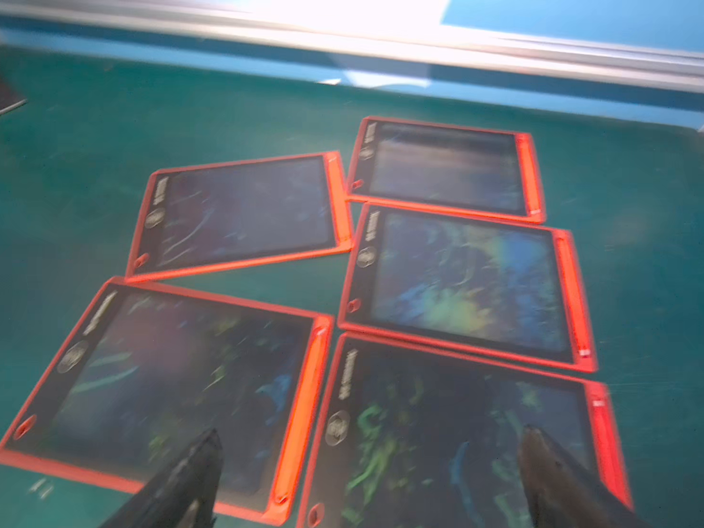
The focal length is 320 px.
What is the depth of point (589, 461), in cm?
25.0
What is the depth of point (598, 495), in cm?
7.0
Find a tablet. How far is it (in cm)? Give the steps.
Location: (173, 362)
Endpoints: (50, 364), (310, 422)
Span in the image = sqrt((310 - 50)^2 + (422 - 364)^2) = 266 px
Actual span ≈ 23.3 cm
Depth = focal length * actual span / span in the image = 320 * 23.3 / 266 = 28.0 cm
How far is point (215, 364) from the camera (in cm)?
28.2
